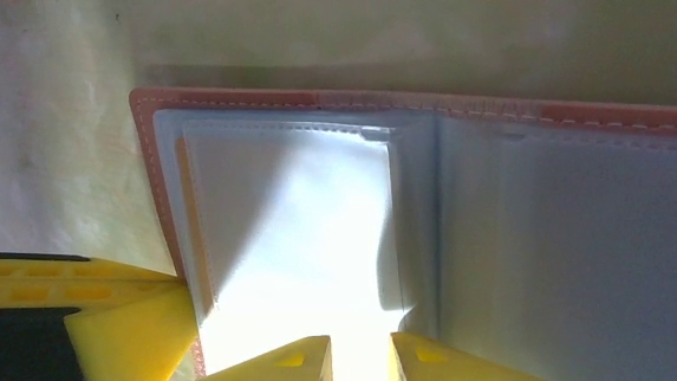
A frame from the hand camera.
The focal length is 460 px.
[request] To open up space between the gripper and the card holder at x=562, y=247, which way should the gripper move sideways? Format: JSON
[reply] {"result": "left"}
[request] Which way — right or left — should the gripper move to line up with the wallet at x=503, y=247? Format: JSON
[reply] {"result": "right"}
